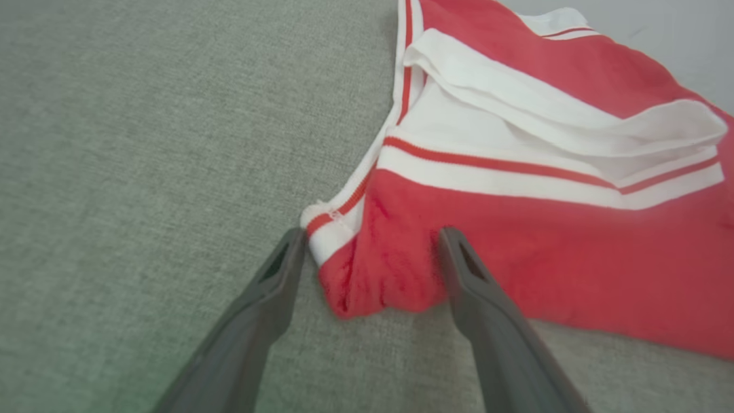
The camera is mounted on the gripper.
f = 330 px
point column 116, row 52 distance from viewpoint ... 13.1 centimetres
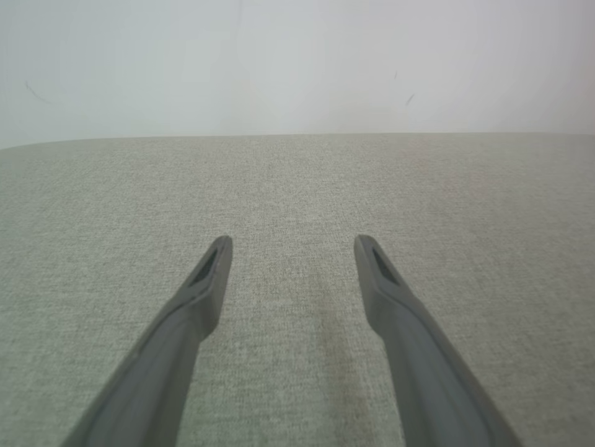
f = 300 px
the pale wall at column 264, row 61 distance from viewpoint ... 45.6 centimetres
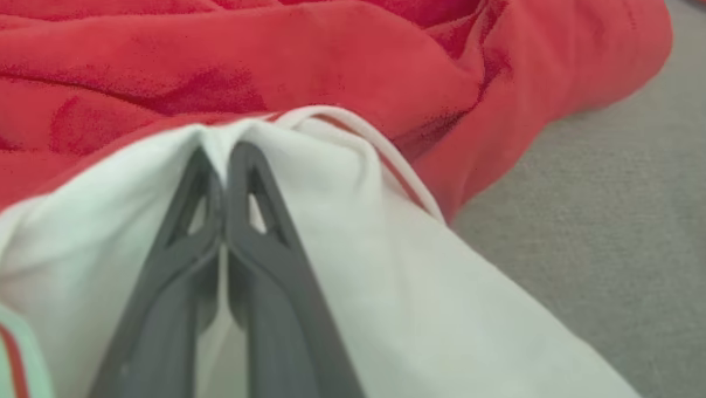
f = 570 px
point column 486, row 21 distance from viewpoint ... 20.1 centimetres
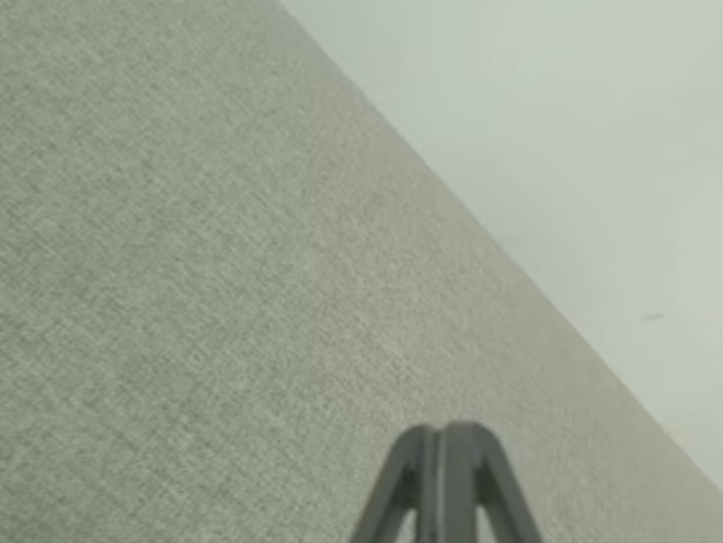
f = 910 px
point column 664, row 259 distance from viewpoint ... 62.4 centimetres
